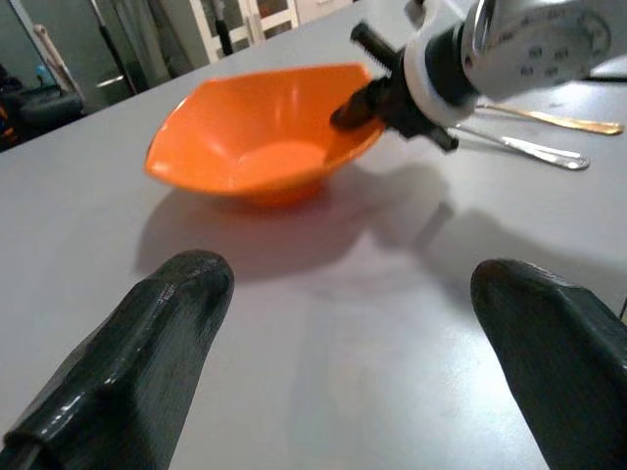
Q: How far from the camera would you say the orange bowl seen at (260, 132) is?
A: Approx. 385 mm
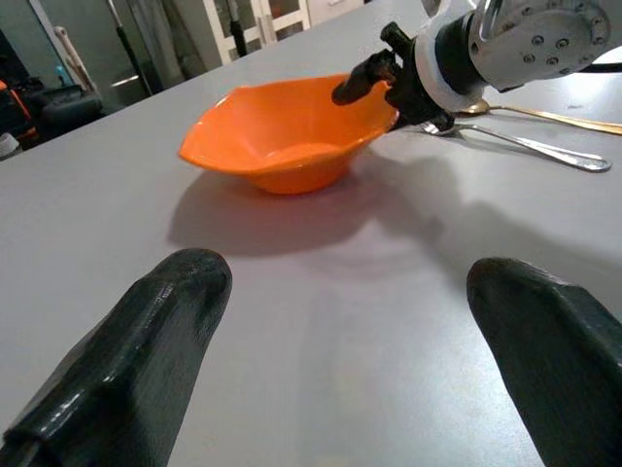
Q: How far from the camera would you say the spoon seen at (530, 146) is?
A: Approx. 316 mm
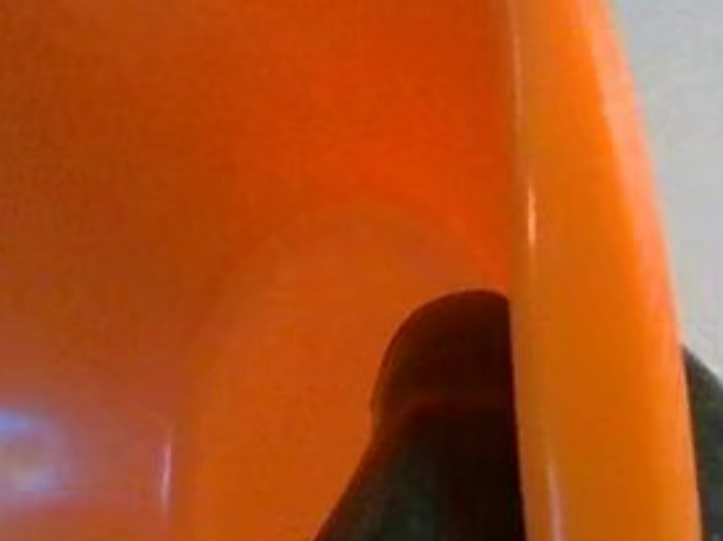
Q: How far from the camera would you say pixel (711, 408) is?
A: Approx. 68 mm
